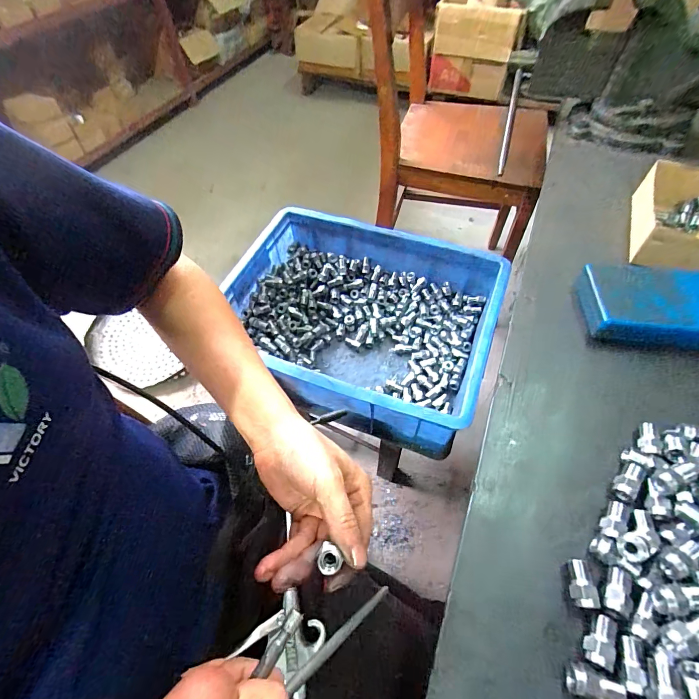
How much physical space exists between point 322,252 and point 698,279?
51.9 cm

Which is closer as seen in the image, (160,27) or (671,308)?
(671,308)

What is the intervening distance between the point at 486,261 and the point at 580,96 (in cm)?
37.1

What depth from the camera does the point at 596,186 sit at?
0.554 meters

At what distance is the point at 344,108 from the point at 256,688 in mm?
2821

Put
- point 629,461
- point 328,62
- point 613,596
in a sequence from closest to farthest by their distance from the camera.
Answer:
point 613,596 → point 629,461 → point 328,62

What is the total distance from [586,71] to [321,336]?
0.624m

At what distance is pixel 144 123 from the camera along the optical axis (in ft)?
7.099

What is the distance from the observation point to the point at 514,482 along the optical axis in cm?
31.1

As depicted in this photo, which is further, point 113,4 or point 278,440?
point 113,4

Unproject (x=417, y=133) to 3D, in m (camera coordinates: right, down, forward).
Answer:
(0.179, -0.571, 0.976)

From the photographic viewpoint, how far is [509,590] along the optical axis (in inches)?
10.53

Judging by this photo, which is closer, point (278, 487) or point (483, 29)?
point (278, 487)

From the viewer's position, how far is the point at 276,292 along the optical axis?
638 millimetres

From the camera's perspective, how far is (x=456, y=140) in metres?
0.911

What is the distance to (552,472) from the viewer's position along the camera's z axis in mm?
316

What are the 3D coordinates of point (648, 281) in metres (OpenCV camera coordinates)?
(0.320, -0.072, 0.394)

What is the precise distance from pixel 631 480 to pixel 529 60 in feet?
2.270

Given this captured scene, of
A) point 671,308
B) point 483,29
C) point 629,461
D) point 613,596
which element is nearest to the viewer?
point 613,596

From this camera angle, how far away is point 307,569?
24.6cm

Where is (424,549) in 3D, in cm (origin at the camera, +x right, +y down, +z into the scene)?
(16.4, 44.1, 81.3)

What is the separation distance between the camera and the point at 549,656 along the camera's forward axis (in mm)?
243

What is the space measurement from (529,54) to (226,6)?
217.6 centimetres
